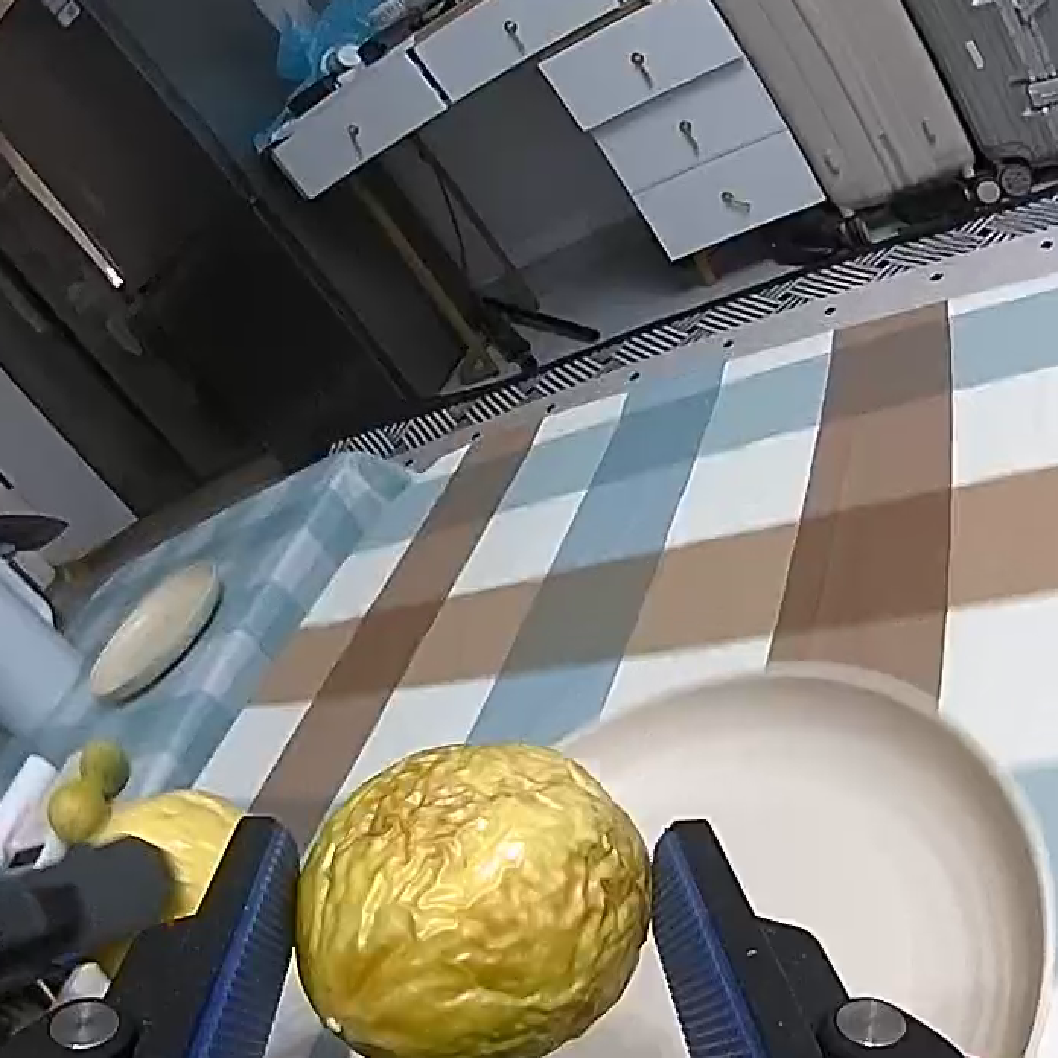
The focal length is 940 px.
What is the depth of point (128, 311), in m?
2.114
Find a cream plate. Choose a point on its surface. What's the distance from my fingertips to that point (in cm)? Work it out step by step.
Where the fingertips would meet: at (478, 873), depth ~ 12.9 cm
Cream plate: at (163, 626), depth ~ 86.7 cm
Forward = object depth - fingertip depth = 86.7 - 12.9 = 73.8 cm
Right of the fingertips ~ -29.7 cm
Down from the fingertips ~ -2.7 cm
Total distance = sqrt(forward**2 + right**2 + down**2) = sqrt(73.8**2 + (-29.7)**2 + (-2.7)**2) = 79.6 cm
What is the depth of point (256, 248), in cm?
178.2
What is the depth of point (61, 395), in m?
2.481
